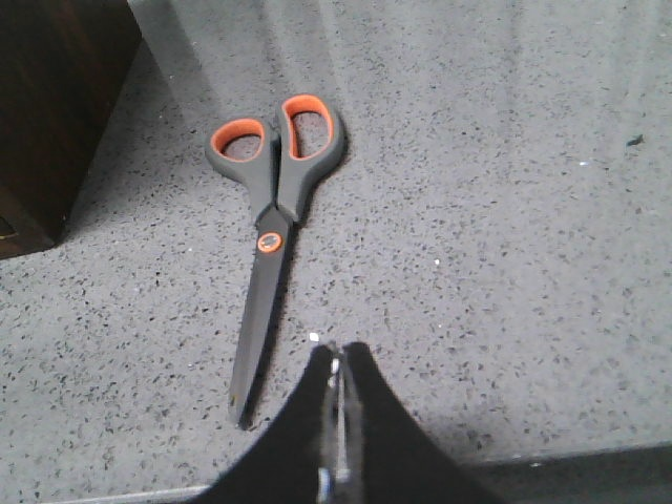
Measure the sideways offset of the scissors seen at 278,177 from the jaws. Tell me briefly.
Looks like 1.2 in to the left.
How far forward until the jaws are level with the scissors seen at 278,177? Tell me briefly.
Looks like 6.5 in.
